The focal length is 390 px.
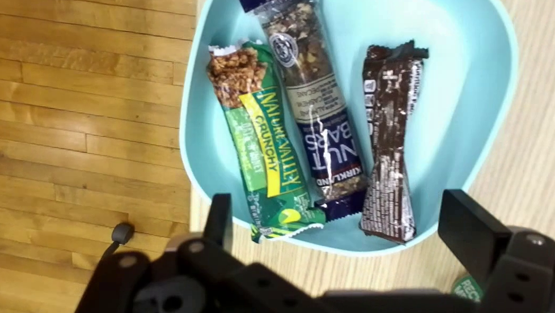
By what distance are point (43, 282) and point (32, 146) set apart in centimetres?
52.1

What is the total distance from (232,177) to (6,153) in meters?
1.254

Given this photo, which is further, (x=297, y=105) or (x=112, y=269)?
(x=297, y=105)

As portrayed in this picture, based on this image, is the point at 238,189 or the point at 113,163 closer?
the point at 238,189

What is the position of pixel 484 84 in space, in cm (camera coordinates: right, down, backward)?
(12.4, -4.3, -24.0)

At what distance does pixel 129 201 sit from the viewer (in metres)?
1.231

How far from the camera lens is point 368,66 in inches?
9.41

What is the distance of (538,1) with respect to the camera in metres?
0.240

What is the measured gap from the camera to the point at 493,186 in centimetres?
27.6

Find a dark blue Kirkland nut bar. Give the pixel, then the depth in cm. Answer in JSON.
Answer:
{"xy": [315, 90], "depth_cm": 24.3}

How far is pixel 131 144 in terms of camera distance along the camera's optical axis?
1.168 metres

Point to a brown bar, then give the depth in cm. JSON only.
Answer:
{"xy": [390, 136], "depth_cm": 23.2}

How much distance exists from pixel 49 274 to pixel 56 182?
370 millimetres

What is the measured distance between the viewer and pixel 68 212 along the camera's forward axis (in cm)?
126.6

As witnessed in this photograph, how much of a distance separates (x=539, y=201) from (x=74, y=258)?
141.1cm

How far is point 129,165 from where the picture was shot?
1192 millimetres

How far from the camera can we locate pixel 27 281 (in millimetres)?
1373

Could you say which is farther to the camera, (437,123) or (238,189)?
(238,189)

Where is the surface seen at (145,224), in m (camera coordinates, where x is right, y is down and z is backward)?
(-0.431, 0.223, -1.248)
